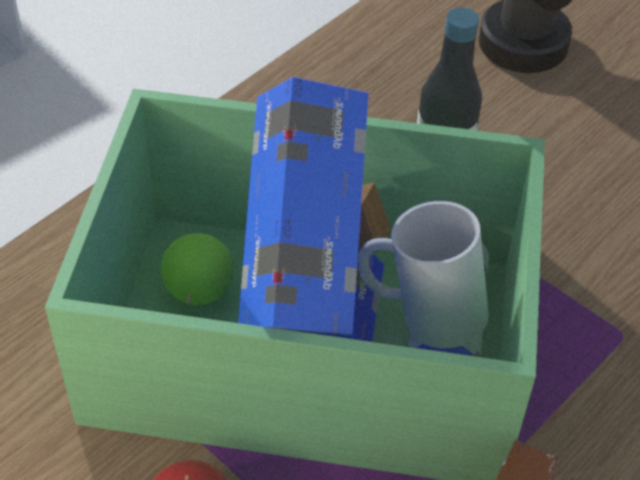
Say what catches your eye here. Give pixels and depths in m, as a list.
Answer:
- mug (439, 286): 0.936 m

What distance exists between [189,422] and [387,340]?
211mm

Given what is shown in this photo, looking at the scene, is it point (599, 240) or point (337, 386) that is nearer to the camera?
point (337, 386)

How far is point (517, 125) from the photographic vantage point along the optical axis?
1290 mm

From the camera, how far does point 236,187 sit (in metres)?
1.122

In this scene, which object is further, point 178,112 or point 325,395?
point 178,112

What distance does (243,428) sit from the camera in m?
0.977

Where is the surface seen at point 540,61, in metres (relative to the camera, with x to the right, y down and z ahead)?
(0.257, -0.208, 1.332)

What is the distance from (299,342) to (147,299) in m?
0.281

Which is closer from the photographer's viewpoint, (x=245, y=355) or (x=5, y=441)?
(x=245, y=355)

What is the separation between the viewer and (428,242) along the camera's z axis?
998mm

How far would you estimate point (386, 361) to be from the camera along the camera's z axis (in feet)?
2.858

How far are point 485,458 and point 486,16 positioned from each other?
2.005ft

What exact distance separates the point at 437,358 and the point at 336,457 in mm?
175

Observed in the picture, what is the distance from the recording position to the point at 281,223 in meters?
0.874

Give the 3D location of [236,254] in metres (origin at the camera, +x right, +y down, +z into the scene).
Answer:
(-0.084, 0.015, 1.147)

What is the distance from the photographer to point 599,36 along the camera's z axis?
139.8 cm

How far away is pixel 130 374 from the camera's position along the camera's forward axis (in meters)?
0.941
